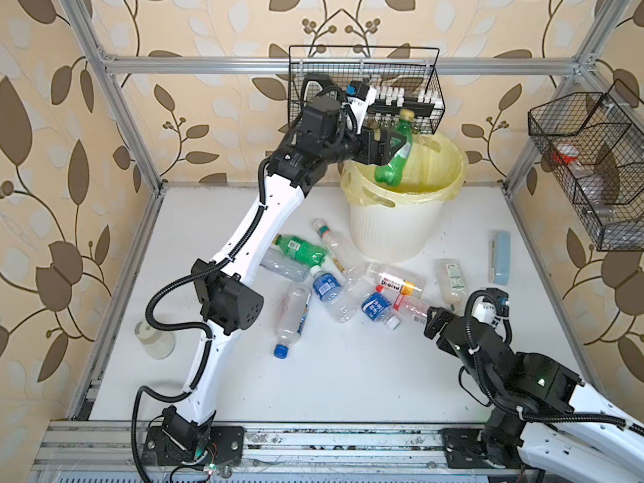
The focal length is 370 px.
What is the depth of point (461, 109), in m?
1.043
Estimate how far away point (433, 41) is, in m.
0.900
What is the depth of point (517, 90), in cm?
99.4
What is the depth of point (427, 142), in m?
0.955
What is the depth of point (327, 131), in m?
0.633
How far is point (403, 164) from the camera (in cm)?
81.5
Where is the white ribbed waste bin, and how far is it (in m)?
(397, 229), 0.916 m
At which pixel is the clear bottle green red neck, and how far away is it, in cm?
(338, 249), 102.6 cm
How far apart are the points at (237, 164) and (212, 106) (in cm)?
21.7
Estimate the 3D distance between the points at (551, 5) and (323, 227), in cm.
74.7
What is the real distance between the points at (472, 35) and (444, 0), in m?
0.116
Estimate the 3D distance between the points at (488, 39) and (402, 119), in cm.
33.8
